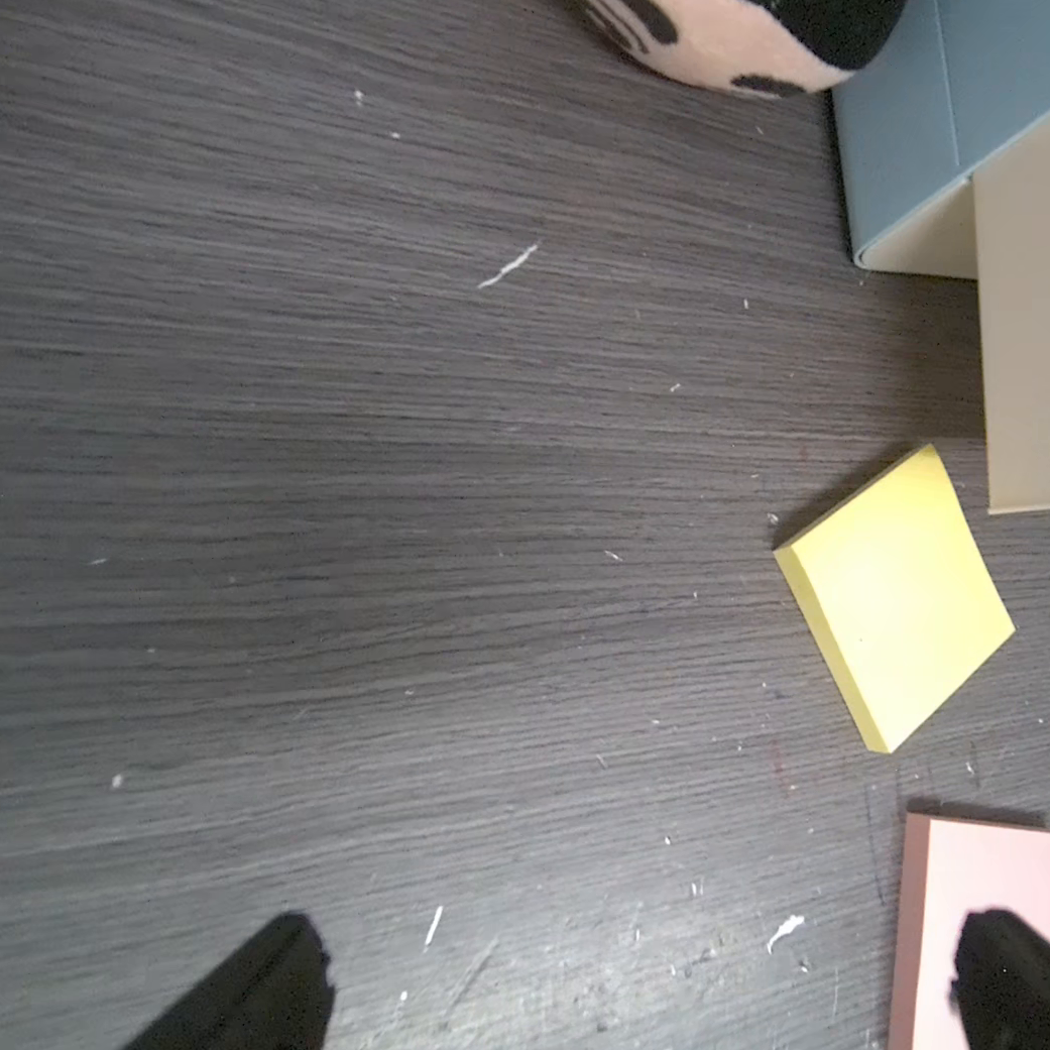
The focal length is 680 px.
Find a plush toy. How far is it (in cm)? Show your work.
Position in the image: (743, 40)
Opposite edges: (614, 42), (883, 42)
Apparent span = 883 − 614 = 269 px
Real span ≈ 7.8 cm
Distance from the camera = focal length × real span / apparent span = 680 × 7.8 / 269 = 19.7 cm
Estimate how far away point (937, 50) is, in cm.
21.4
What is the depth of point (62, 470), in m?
0.152
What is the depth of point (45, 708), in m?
0.147
